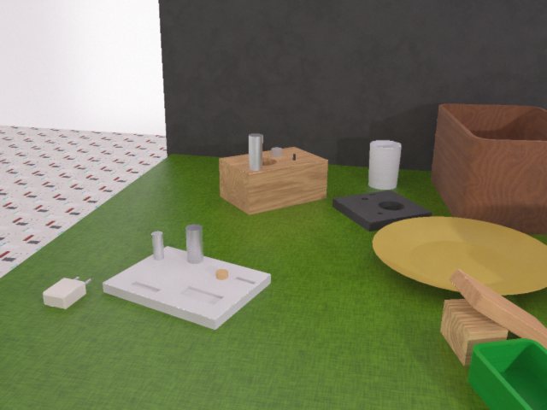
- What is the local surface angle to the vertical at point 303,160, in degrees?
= 89
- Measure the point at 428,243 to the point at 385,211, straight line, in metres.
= 0.12
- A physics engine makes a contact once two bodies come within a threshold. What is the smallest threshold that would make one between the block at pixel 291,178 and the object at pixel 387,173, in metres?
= 0.12
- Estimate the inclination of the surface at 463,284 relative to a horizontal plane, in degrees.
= 56
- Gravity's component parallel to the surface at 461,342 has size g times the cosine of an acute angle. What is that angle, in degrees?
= 0
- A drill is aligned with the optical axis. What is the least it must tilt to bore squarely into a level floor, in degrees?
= 69
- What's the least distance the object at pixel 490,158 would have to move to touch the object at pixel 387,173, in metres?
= 0.08
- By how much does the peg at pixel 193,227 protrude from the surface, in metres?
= 0.05
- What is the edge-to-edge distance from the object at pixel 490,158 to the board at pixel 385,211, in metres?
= 0.04
